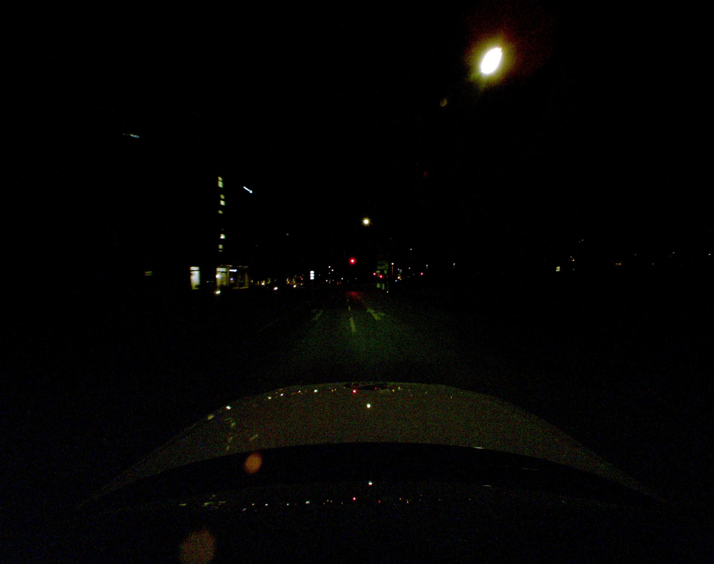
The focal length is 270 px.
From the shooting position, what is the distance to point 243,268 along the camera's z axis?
52202 millimetres

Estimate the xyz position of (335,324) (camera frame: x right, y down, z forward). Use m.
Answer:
(-0.95, 1.53, 9.46)

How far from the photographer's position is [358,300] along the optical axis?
20.6 m

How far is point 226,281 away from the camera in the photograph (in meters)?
46.4

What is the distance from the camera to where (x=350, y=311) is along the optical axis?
13.3 metres

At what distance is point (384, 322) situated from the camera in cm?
960

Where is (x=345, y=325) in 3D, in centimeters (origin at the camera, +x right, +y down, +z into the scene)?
(-57, 152, 904)

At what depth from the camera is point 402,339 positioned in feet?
22.5

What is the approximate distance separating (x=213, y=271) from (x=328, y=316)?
3894cm

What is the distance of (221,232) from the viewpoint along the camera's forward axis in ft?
55.9

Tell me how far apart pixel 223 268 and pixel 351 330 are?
45.5 metres

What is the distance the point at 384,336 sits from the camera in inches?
284

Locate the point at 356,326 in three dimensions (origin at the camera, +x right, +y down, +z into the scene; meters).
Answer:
(-0.18, 1.51, 8.88)

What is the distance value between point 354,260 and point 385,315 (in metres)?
46.6

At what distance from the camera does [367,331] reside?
8.04 m
